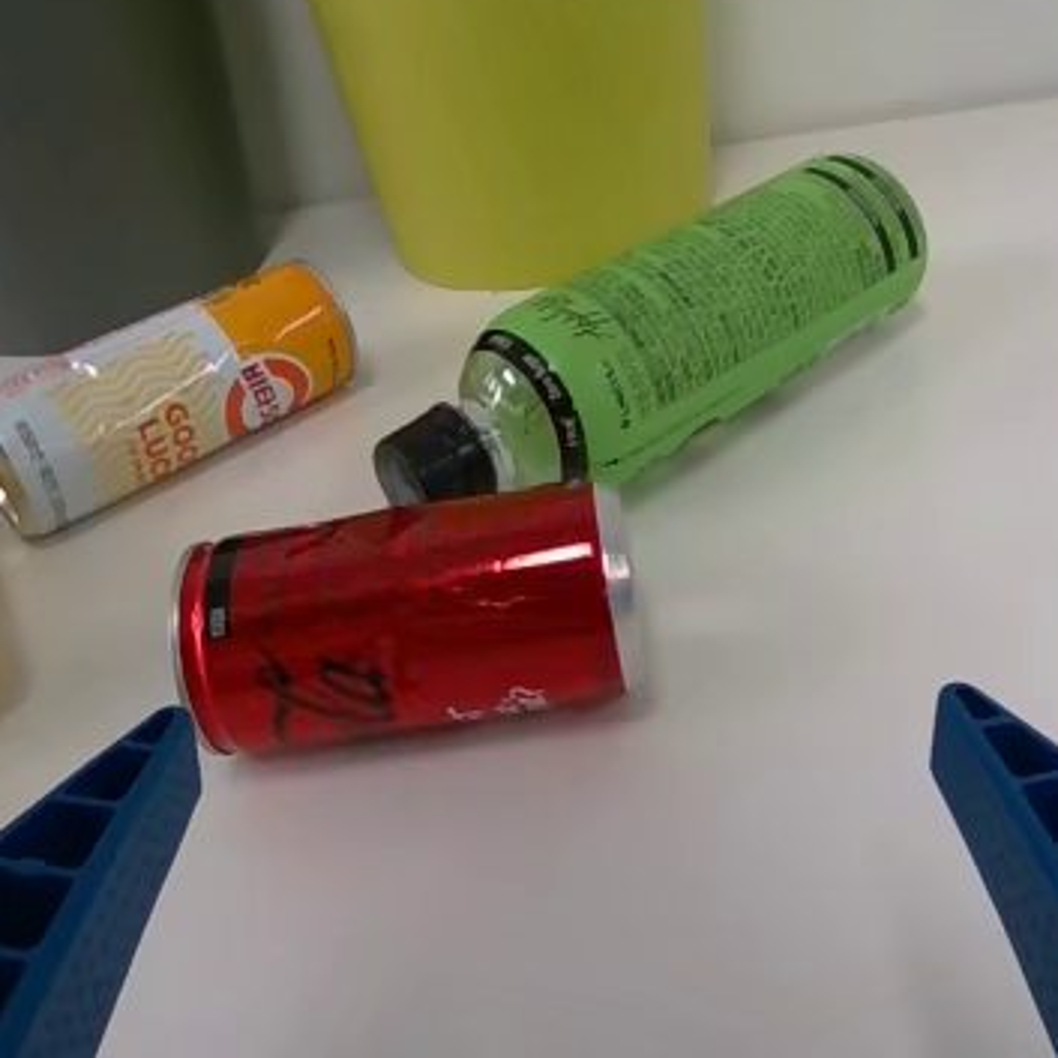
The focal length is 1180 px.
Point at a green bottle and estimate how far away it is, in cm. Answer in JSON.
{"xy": [615, 370], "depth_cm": 33.4}
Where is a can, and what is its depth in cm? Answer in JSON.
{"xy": [55, 442], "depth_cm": 38.3}
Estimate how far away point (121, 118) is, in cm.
52.0
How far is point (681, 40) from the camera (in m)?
0.506
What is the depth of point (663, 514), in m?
0.355
